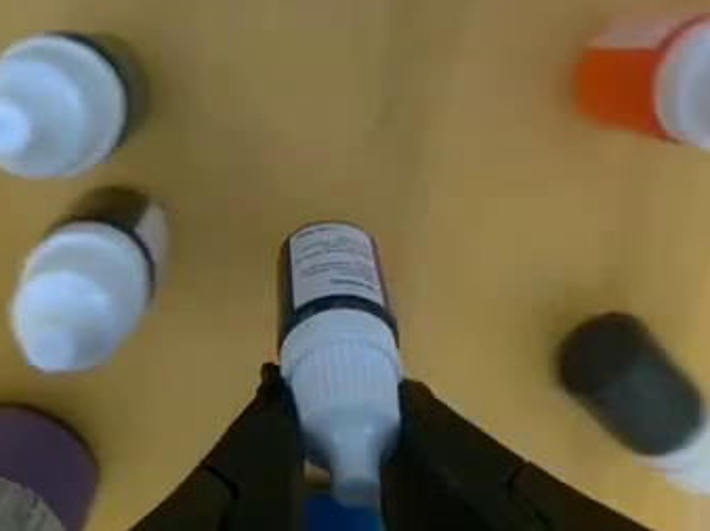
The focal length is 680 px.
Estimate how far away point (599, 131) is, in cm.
12.4
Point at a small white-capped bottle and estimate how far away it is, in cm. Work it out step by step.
Pixel: (59, 93)
Edges: (51, 35), (61, 175)
Span in pixels = √((61 − 51)² + (175 − 35)²) = 140 px
True span ≈ 1.8 cm
Depth = focal length × true span ÷ span in pixels = 680 × 1.8 ÷ 140 = 8.7 cm
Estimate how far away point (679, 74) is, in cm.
9.8
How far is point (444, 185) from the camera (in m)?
0.13
